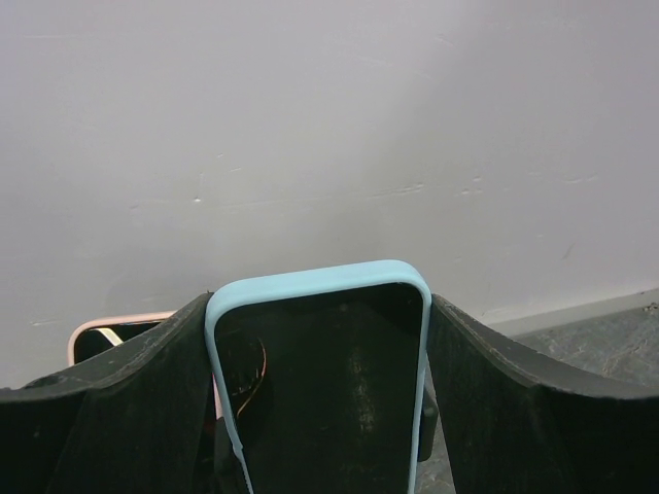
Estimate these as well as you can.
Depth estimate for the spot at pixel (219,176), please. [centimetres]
28.7 cm
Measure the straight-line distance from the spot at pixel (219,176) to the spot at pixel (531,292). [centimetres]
37.5 cm
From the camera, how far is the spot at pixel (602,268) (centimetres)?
47.3 cm
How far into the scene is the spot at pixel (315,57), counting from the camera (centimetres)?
25.7 cm
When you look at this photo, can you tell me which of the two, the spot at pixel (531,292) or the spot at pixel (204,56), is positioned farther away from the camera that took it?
the spot at pixel (531,292)
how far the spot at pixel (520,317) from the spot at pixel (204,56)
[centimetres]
43.2 cm
